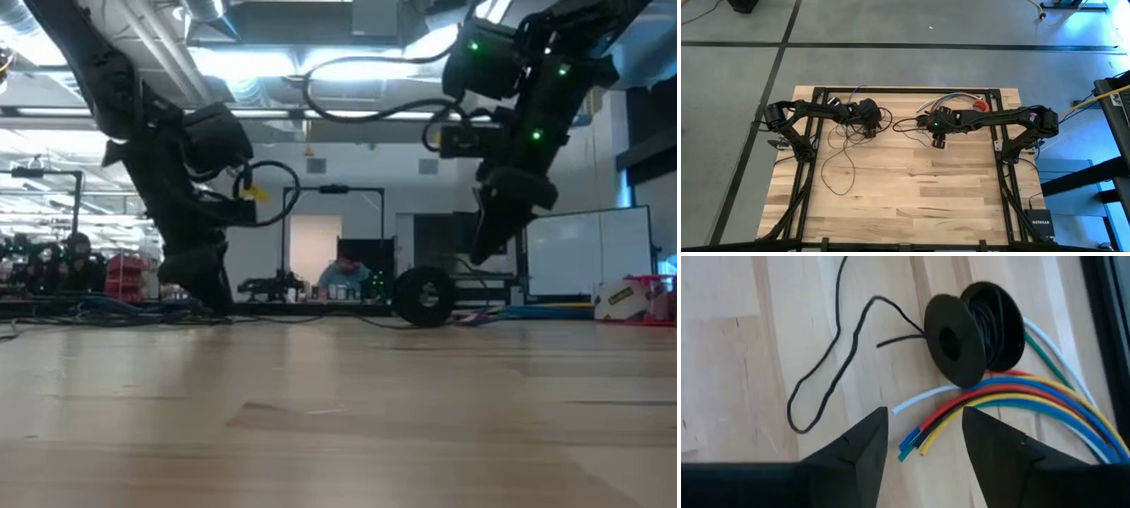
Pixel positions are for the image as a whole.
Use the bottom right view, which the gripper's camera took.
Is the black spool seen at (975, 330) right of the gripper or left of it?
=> Right.
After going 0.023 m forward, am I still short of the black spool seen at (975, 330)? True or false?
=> True.
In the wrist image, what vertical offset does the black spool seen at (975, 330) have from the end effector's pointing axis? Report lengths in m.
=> 0.036 m up.
